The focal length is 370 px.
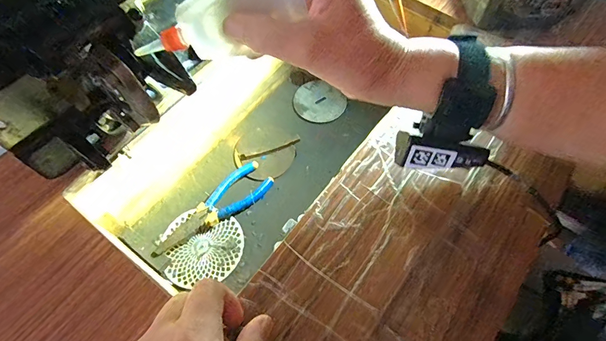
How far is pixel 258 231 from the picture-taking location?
51.7 centimetres

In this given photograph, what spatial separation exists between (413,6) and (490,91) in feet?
0.83

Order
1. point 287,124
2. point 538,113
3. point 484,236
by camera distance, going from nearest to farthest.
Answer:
point 538,113
point 484,236
point 287,124

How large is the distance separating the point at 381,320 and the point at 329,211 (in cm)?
9.6

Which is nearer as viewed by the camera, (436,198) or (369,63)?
(369,63)

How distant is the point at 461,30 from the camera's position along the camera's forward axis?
43.5cm

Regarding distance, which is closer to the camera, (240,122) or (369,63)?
(369,63)

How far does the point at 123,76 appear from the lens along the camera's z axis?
23.3 cm

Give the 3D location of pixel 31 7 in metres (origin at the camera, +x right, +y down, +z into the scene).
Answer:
(-0.144, -0.086, 0.194)

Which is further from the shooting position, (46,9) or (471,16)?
(471,16)

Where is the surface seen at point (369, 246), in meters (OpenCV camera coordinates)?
(0.055, 0.063, 0.304)

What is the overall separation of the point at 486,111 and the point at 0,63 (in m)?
0.31

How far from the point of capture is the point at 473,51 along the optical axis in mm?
259

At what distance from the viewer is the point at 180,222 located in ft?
1.74

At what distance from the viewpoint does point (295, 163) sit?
567 millimetres

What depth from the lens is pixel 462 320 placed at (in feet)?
0.92

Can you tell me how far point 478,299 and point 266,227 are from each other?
300mm

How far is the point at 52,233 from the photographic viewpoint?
30.4 centimetres

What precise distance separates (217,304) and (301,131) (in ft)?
1.25

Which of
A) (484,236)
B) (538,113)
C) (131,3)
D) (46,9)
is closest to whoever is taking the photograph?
(46,9)

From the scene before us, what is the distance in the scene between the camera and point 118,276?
289 millimetres

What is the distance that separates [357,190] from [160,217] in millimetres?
329

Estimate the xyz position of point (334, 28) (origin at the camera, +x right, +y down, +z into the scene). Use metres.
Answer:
(0.020, -0.091, 0.234)
